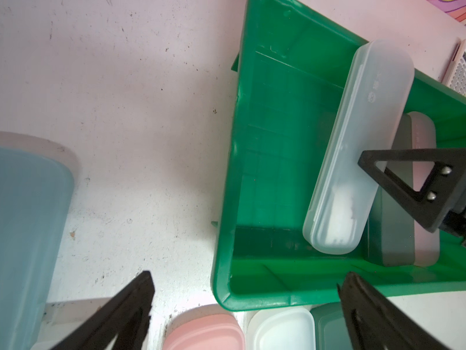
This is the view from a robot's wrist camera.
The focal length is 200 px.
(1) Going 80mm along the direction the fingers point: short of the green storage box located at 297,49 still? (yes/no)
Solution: Yes
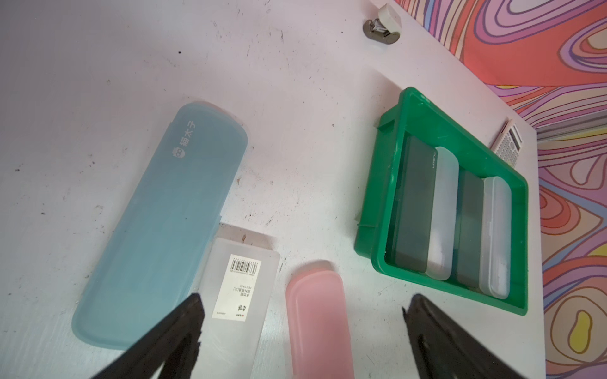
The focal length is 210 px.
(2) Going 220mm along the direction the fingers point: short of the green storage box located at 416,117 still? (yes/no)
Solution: Yes
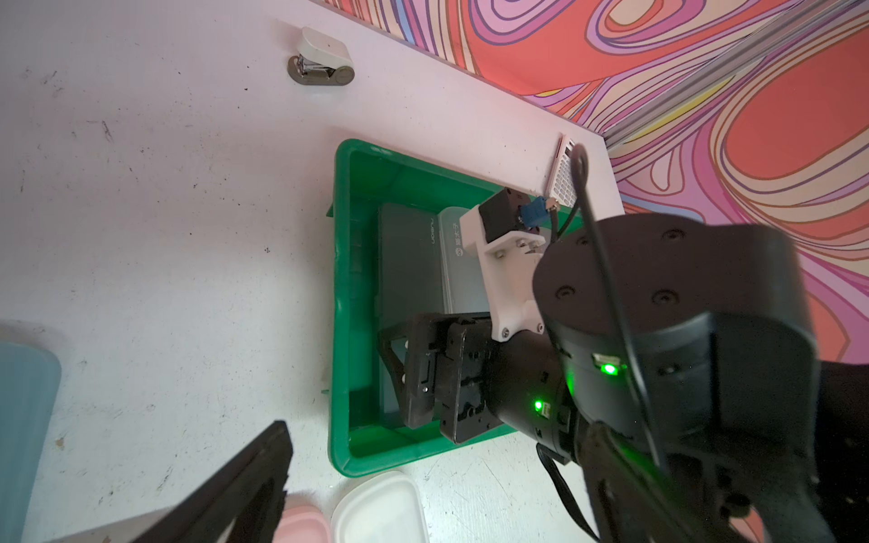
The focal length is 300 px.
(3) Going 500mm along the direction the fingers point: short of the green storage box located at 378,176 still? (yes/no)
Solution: No
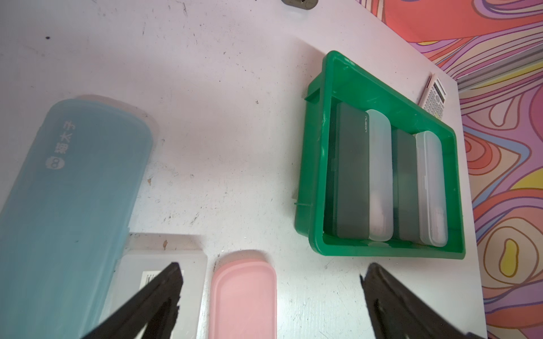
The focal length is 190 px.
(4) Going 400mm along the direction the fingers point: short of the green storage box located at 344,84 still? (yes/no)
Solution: No
